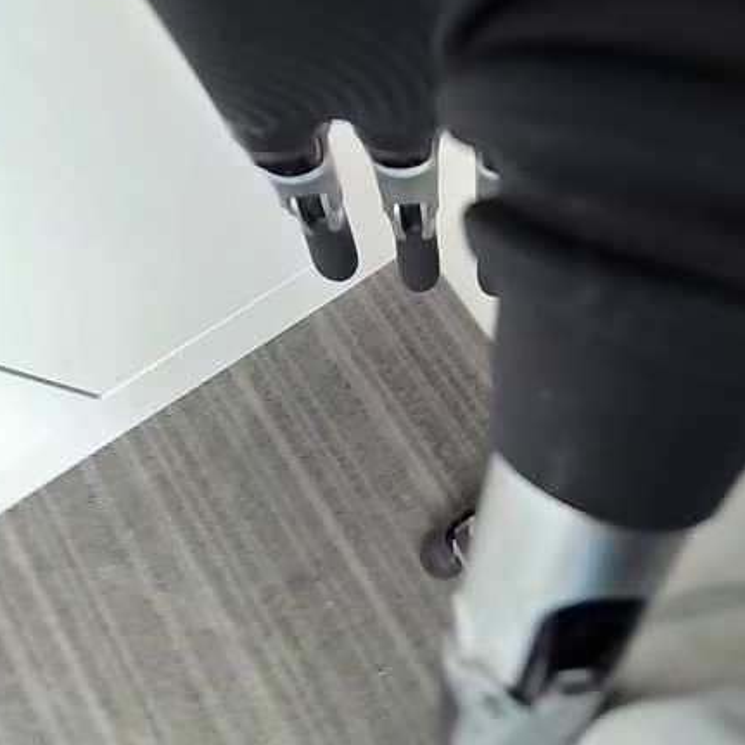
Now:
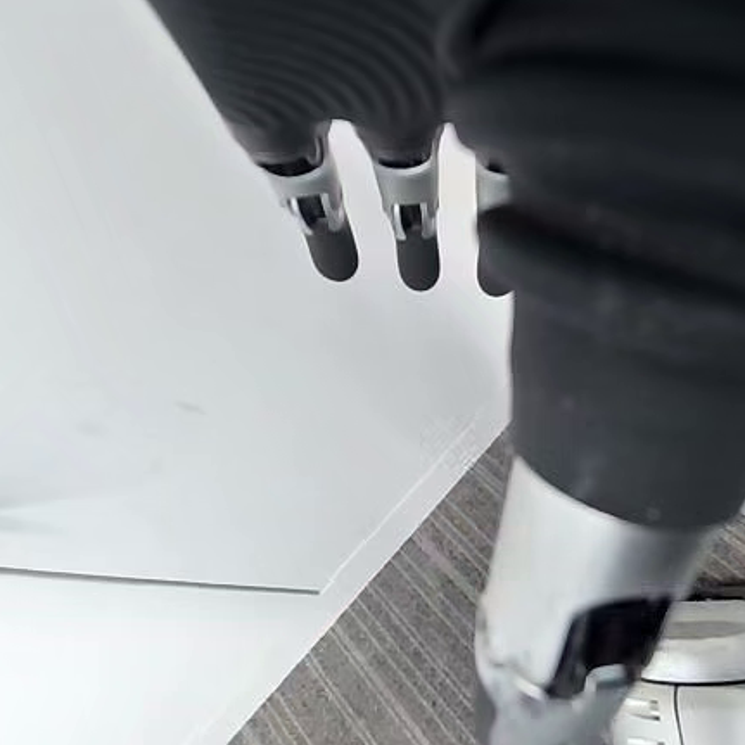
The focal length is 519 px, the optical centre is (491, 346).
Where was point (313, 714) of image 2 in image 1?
[81, 519]
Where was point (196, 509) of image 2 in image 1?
out of view
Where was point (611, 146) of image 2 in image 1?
on the gripper
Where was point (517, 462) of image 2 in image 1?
on the gripper
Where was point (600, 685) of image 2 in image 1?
on the gripper
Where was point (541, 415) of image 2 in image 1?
on the gripper
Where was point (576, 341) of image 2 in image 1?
on the gripper
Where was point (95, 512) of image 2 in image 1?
out of view
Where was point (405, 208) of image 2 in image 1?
on the gripper
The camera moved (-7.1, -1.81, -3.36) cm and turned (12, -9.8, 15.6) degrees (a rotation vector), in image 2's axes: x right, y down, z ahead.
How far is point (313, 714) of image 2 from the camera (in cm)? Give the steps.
Match in image 1: (81, 519)
Lens distortion: small
Corrected for the turn = (81, 519) rotated by (-12, 9.8, -15.6) degrees = (245, 720)
Shift in x = 245 - 313 = -68 px
Pixels from centre = 245 - 491 = -246 px
Depth = (focal length × move right - pixels from centre × move ahead) / shift = (519 × (-7.1) - (-246) × (-3.36)) / (-68) = (-3684.9 - 826.56) / (-68) = -4511.46 / (-68) = 66.3 cm
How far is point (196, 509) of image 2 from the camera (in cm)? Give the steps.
Match in image 1: out of view, so can't triangulate
Estimated depth ≈ 39.3 cm
